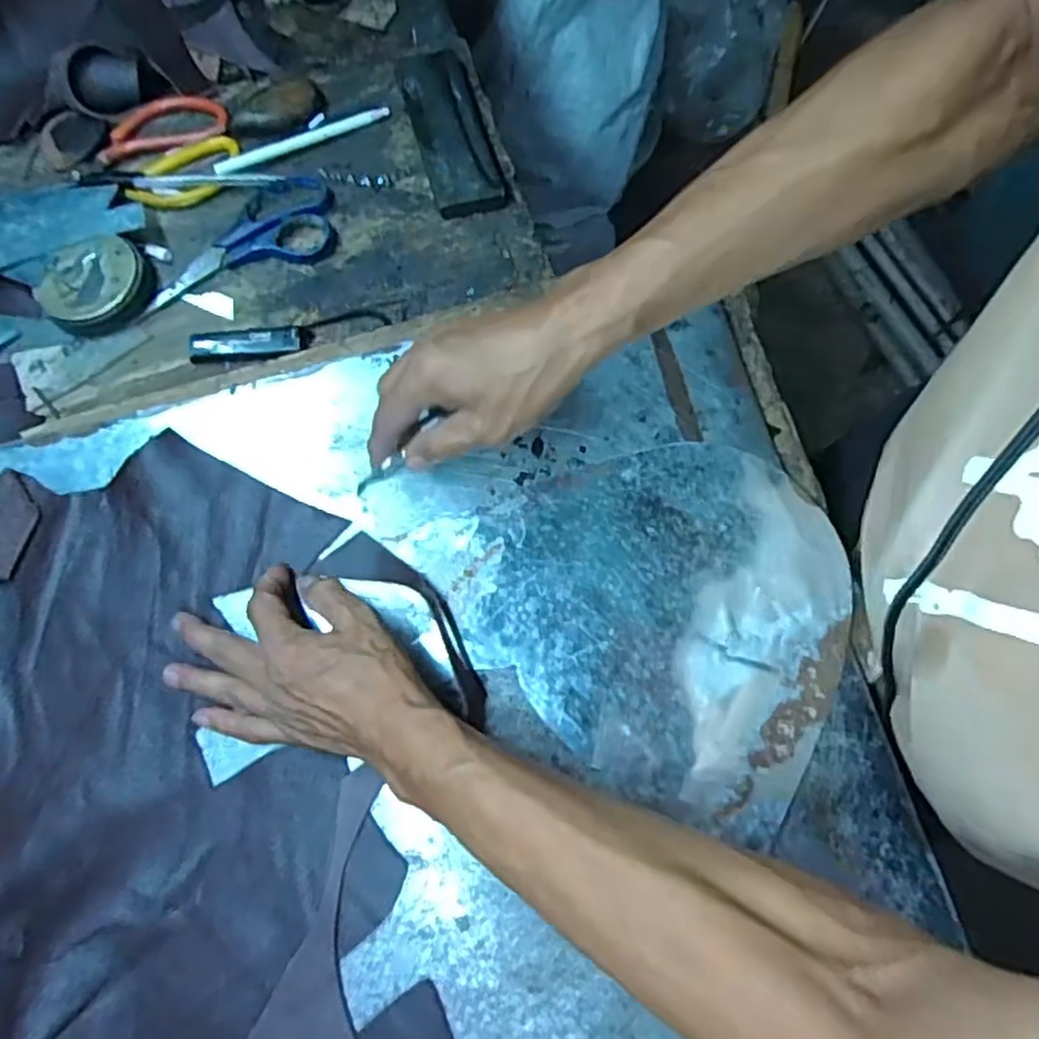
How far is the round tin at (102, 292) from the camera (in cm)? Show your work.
Opposite edges: (44, 316), (147, 256)
True size across the view ≈ 8.5 cm
Size in the image = √((147 − 44)² + (316 − 256)²) = 119 px
Focal length ≈ 730 px
Distance from the camera = focal length × true size ÷ size in the image = 730 × 8.5 ÷ 119 = 52.1 cm
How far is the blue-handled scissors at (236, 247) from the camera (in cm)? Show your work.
Opposite edges: (148, 304), (336, 245)
True size across the view ≈ 14.7 cm
Size in the image = √((336 − 148)² + (304 − 245)²) = 197 px
Distance from the camera = focal length × true size ÷ size in the image = 730 × 14.7 ÷ 197 = 54.5 cm
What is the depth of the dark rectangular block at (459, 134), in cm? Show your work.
Opposite edges: (425, 53), (477, 213)
True size across the view ≈ 13.3 cm
Size in the image = √((477 − 425)² + (213 − 53)²) = 168 px
Distance from the camera = focal length × true size ÷ size in the image = 730 × 13.3 ÷ 168 = 57.8 cm
